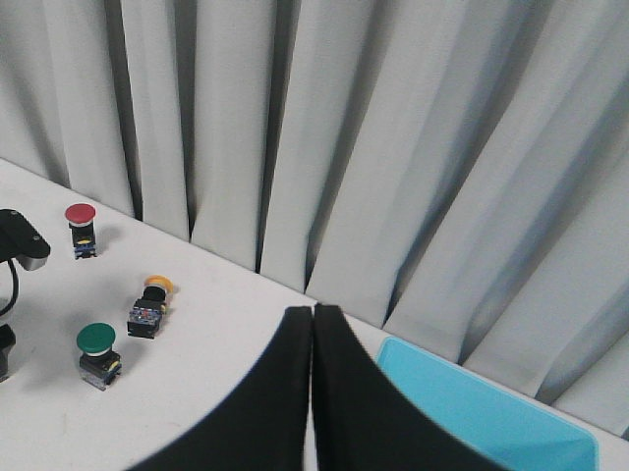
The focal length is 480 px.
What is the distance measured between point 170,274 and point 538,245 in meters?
0.493

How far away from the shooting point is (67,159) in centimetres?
77.1

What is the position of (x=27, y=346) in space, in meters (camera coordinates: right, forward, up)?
(-0.339, 0.583, -0.147)

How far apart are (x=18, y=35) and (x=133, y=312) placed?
0.422 metres

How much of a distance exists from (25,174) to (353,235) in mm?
583

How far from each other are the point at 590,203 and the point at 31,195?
0.785 metres

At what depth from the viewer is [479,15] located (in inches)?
16.80

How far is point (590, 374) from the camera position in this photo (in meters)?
0.608

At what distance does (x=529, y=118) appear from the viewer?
43.9cm

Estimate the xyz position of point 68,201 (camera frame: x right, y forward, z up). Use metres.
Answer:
(-0.392, 0.787, 0.036)

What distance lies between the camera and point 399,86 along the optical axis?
0.470 m

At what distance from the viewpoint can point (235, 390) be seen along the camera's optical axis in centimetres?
7.7

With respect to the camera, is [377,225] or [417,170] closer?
[417,170]

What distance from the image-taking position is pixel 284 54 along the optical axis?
537mm

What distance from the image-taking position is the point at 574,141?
1.546ft

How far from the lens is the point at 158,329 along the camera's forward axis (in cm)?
63.5

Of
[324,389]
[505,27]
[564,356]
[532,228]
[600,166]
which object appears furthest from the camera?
[564,356]

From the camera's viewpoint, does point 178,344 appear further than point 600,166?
Yes

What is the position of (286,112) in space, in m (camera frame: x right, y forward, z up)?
(-0.027, 0.535, 0.124)

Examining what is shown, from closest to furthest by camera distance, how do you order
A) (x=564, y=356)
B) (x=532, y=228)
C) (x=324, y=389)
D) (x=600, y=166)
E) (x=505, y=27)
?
(x=324, y=389) < (x=505, y=27) < (x=600, y=166) < (x=532, y=228) < (x=564, y=356)

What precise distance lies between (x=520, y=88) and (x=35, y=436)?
0.593 meters

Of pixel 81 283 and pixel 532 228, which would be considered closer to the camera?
pixel 532 228
